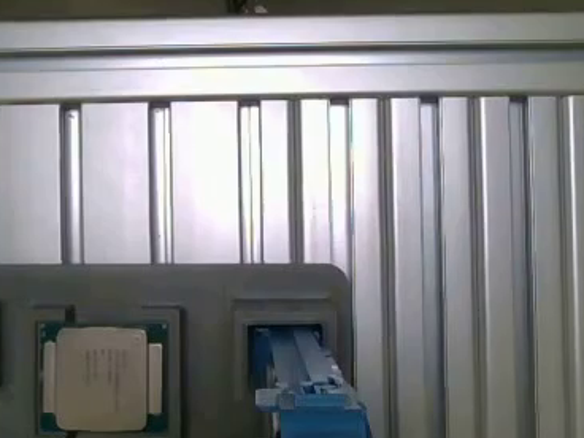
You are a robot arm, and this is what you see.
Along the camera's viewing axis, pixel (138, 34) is 27.2 centimetres out.
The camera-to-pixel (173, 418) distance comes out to 25.3 centimetres.
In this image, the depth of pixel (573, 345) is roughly 27.9 centimetres.
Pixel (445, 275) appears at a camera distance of 27.7 centimetres.
